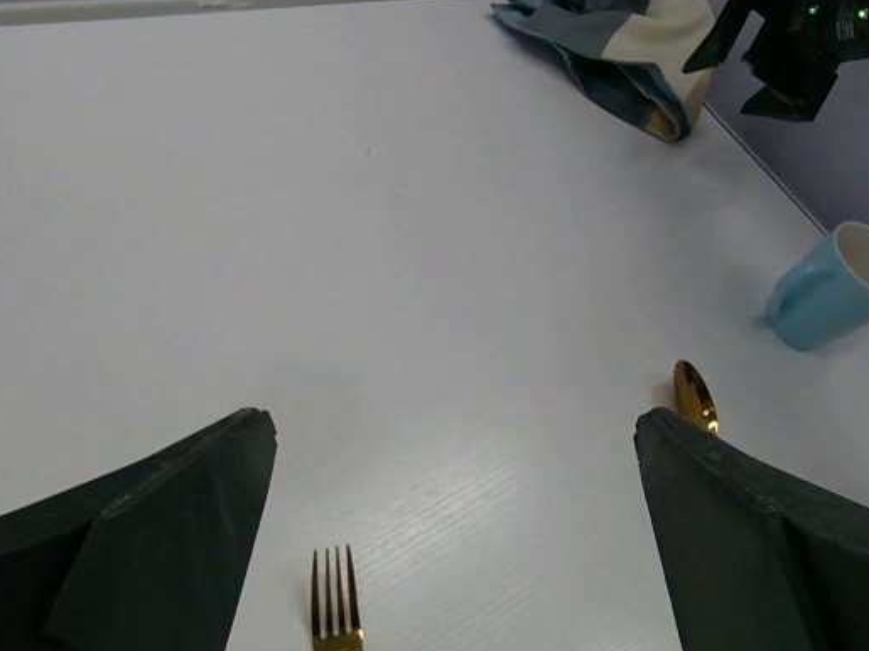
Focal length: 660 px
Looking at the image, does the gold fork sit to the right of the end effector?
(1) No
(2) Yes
(1)
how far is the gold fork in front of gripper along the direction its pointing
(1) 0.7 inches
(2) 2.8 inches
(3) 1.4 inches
(1)
